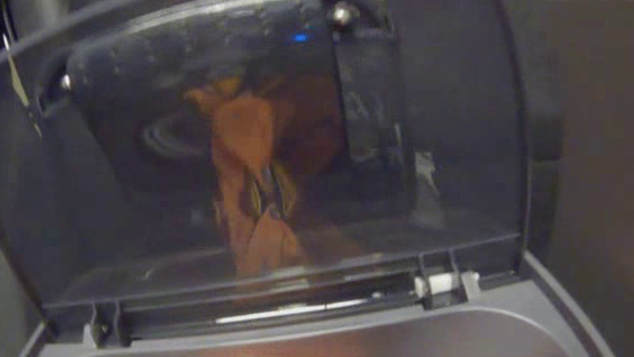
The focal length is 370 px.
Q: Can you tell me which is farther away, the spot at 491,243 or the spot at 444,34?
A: I think the spot at 491,243.
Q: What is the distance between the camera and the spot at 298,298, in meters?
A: Estimated at 0.217 m.
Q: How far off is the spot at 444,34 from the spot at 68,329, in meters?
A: ~0.340 m
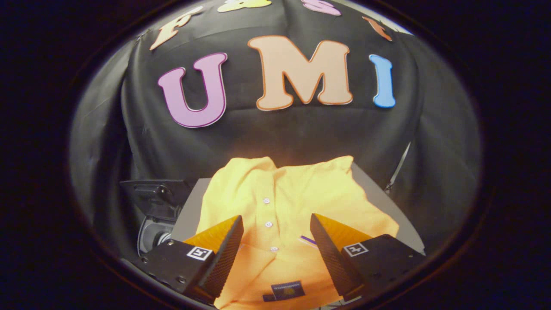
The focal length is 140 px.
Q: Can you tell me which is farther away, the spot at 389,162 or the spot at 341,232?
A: I think the spot at 389,162.
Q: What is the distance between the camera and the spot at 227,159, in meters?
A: Estimated at 0.547 m.
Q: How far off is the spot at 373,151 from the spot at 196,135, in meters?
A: ~0.775 m
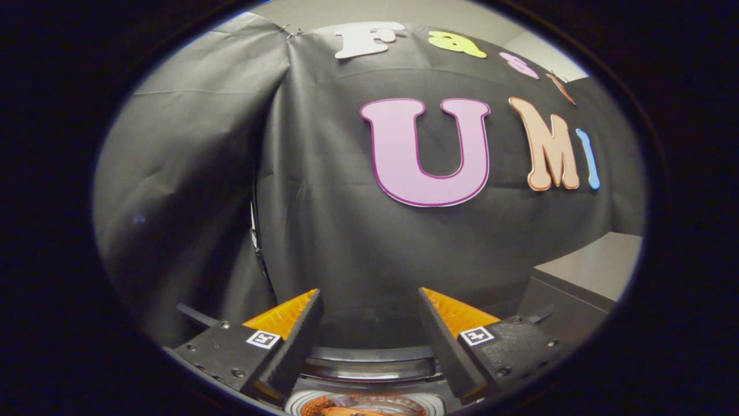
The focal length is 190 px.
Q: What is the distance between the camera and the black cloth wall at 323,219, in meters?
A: Estimated at 0.378 m.
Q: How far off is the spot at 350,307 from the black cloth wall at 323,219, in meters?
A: ~0.246 m
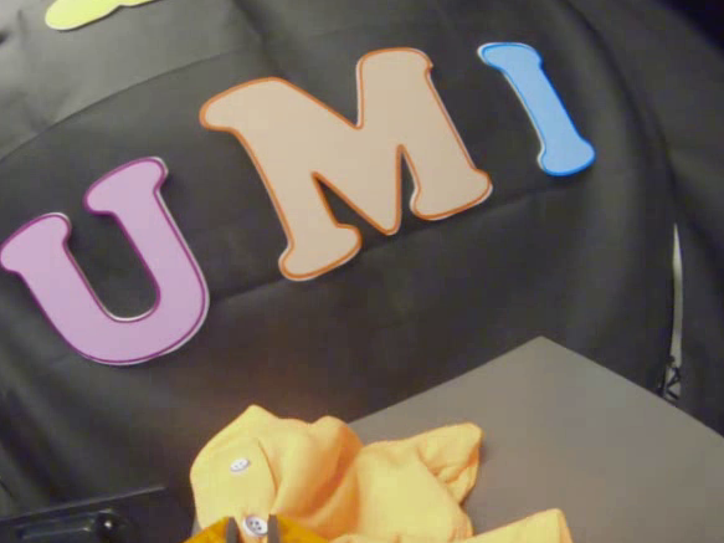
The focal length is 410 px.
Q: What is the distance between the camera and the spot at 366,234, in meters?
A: Estimated at 0.562 m.
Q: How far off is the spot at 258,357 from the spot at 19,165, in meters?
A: ~0.506 m
